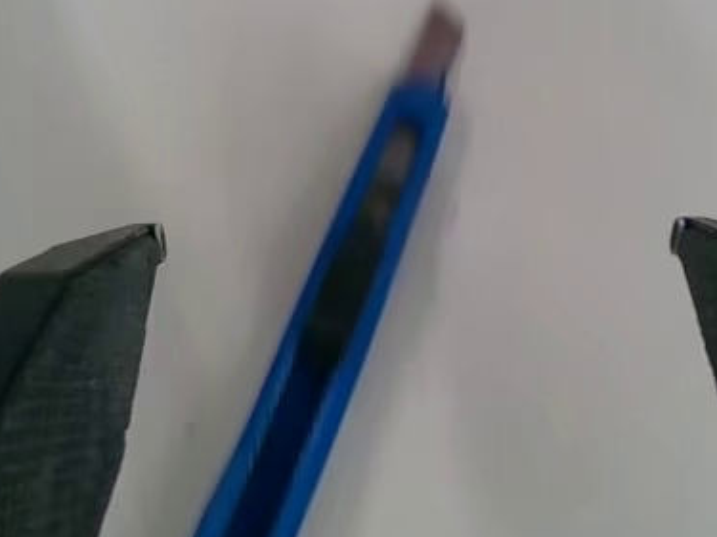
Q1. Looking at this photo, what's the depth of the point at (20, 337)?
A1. 6.8 cm

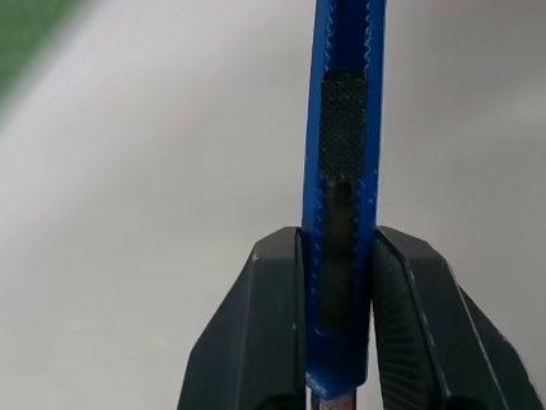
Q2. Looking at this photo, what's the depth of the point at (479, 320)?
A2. 6.6 cm

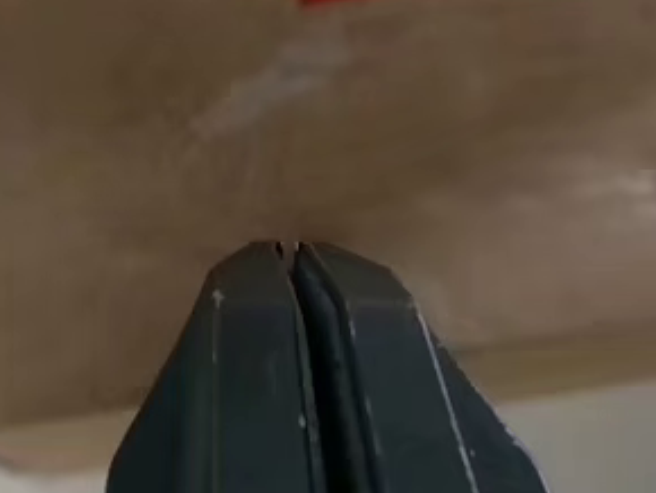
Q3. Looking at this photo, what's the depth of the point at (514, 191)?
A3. 10.5 cm

